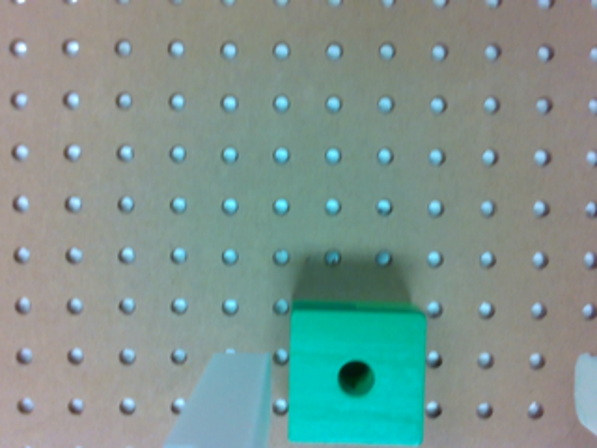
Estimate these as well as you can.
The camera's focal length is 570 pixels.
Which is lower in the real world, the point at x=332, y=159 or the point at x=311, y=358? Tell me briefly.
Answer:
The point at x=332, y=159 is lower.
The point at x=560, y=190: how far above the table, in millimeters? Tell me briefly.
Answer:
It's 0 mm up.
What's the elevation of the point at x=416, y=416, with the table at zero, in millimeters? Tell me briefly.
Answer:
It's 32 mm up.
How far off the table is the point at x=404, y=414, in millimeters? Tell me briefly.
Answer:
It's 32 mm up.
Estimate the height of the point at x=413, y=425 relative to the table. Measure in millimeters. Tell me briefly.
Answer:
It's 33 mm up.
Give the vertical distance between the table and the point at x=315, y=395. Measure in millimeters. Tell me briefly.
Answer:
Its height is 32 mm.
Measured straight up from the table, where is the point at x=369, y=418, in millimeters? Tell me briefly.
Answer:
It's 32 mm up.
